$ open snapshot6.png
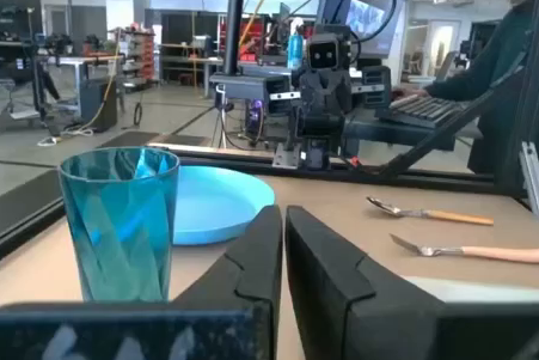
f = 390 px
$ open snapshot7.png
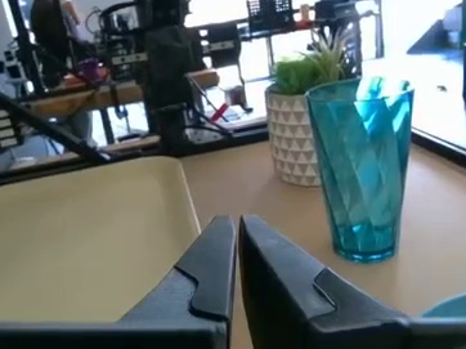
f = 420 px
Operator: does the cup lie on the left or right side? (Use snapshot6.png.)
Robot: left
